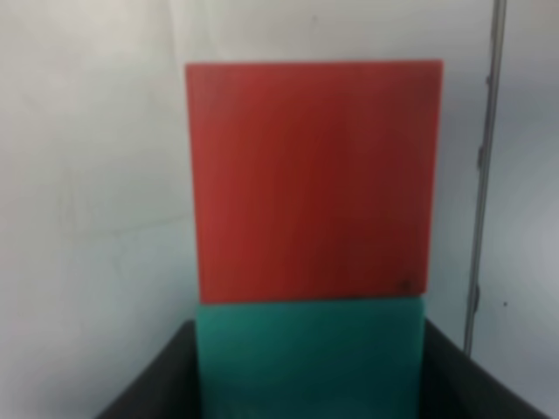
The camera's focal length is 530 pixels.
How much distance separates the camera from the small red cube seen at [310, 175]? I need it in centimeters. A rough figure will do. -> Around 9 centimeters
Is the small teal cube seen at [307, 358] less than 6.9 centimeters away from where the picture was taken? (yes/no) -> No
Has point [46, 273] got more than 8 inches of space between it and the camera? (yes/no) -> No
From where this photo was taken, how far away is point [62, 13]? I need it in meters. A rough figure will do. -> Around 0.11 meters
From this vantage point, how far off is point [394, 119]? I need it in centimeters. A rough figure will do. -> Around 9 centimeters
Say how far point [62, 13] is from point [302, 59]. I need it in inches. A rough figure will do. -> Around 2 inches
